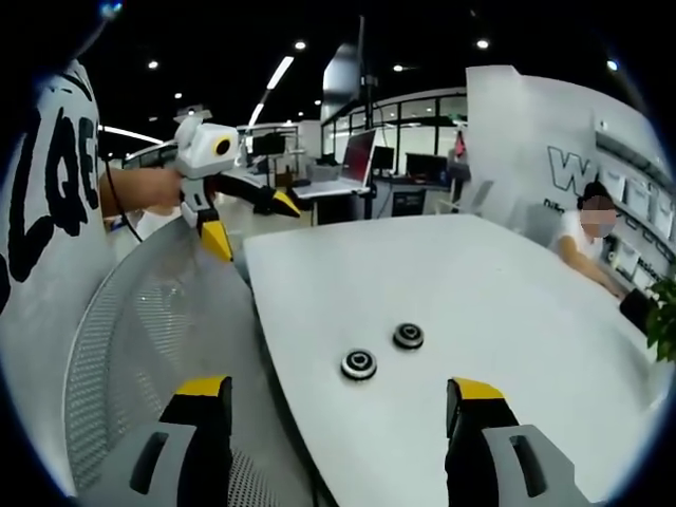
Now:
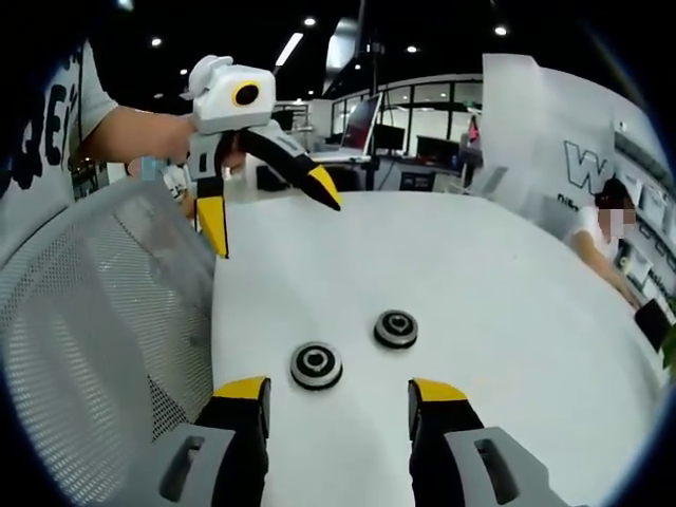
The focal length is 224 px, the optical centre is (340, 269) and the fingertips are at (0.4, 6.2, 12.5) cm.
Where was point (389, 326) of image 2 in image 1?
[404, 334]
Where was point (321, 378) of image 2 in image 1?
[363, 372]
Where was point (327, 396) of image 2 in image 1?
[367, 385]
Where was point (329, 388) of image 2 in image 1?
[368, 378]
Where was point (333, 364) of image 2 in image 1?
[371, 362]
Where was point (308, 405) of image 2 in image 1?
[355, 391]
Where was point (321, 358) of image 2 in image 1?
[363, 358]
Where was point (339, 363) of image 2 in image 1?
[374, 361]
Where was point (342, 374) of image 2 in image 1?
[377, 368]
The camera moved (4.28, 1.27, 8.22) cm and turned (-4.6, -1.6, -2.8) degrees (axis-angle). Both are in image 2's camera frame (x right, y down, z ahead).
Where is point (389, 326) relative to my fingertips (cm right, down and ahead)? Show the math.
In image 1: (404, 334)
Lens distortion: too large to triangulate
Depth by eye ~ 20.3 cm
Right of the camera ~ 4.6 cm
Down from the camera ~ 5.4 cm
From the fingertips = (right, down, depth) - fingertips = (4.6, 5.4, 20.3) - (0.4, 6.2, 12.5) = (4.2, -0.8, 7.8) cm
Between the fingers? no
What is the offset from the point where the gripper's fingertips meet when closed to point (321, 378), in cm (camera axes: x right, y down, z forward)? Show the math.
In image 1: (363, 372)
Lens distortion: too large to triangulate
Depth by eye ~ 15.6 cm
Right of the camera ~ -1.4 cm
Down from the camera ~ 8.3 cm
From the fingertips = (right, down, depth) - fingertips = (-1.4, 8.3, 15.6) - (0.4, 6.2, 12.5) = (-1.8, 2.1, 3.1) cm
Between the fingers? no
